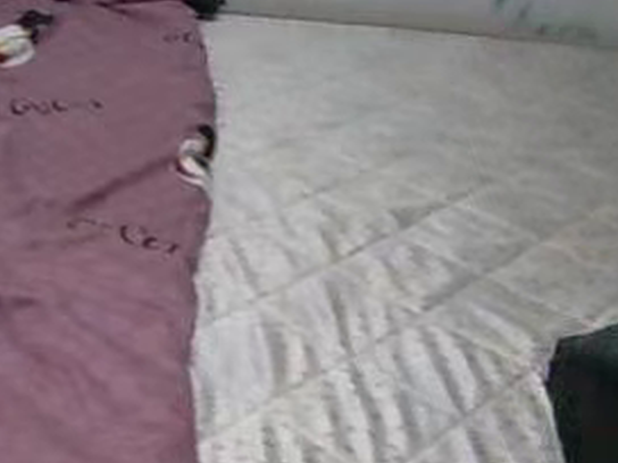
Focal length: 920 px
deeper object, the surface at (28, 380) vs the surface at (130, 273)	the surface at (130, 273)
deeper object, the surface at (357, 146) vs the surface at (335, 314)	the surface at (357, 146)
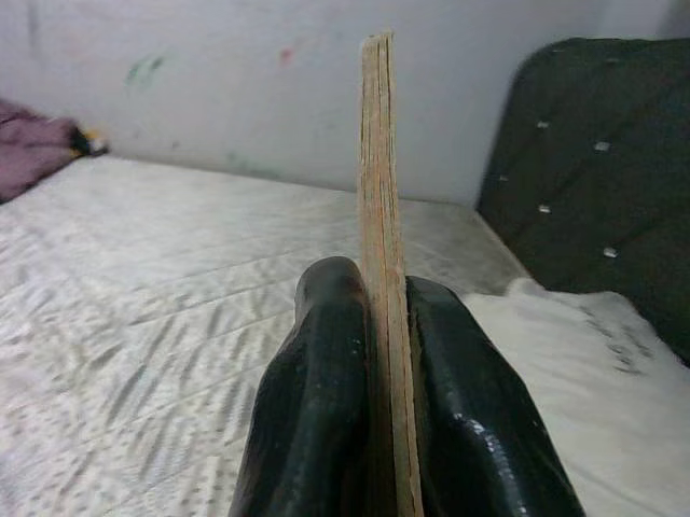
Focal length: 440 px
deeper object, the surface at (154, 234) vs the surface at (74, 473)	the surface at (154, 234)
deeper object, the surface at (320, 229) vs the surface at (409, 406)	the surface at (320, 229)
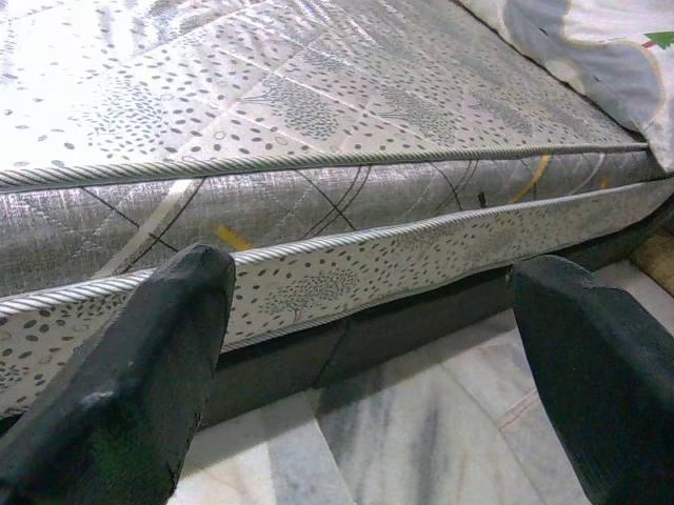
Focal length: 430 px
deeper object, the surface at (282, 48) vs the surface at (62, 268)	the surface at (282, 48)
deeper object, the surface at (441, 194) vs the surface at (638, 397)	the surface at (441, 194)
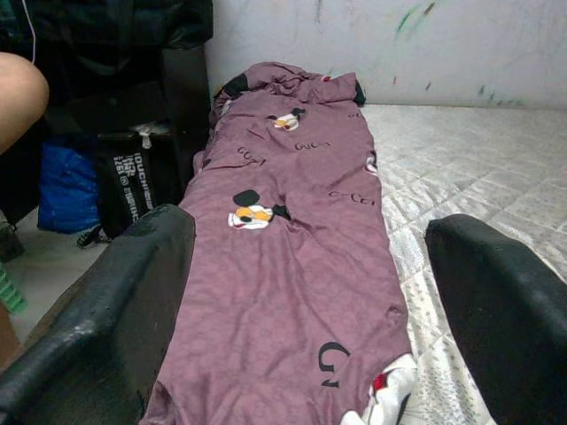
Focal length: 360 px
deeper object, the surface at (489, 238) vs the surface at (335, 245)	the surface at (335, 245)
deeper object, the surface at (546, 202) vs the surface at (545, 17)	the surface at (545, 17)
